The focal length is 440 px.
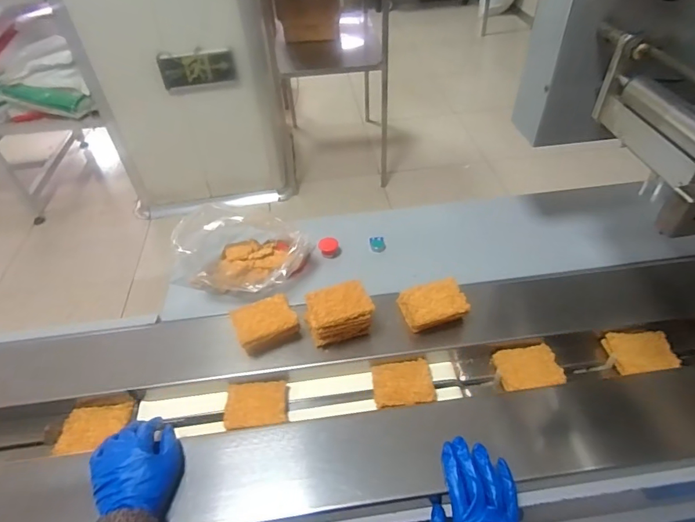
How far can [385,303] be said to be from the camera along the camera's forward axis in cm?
74.8

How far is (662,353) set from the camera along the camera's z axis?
68.4 cm

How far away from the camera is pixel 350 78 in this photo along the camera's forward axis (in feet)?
9.002

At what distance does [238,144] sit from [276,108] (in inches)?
9.77

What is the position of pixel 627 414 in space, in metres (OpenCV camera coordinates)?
(0.529, 0.290, 0.841)

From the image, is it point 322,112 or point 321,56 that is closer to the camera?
point 321,56

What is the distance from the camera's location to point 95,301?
6.072ft

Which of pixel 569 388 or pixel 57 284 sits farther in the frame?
pixel 57 284

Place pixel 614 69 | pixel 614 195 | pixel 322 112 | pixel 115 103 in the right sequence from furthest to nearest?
pixel 322 112 → pixel 115 103 → pixel 614 195 → pixel 614 69

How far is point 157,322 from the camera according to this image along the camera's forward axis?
0.815 meters

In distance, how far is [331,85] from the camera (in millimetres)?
2766

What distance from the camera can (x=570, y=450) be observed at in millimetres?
859

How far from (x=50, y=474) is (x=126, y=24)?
66.15 inches

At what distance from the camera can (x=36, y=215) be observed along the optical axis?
226.1 centimetres

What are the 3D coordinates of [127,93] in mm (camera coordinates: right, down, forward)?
(-923, -702, 1864)

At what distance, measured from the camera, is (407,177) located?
2468 mm

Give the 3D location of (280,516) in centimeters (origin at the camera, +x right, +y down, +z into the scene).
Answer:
(-8.6, 32.8, 57.1)

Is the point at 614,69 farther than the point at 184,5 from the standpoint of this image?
No

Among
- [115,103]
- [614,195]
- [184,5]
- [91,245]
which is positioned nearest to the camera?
[614,195]

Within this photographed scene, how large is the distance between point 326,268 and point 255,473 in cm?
41.4

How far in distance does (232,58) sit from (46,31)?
736mm

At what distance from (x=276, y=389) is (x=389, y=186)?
1.876 metres

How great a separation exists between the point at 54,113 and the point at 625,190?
2.134 meters
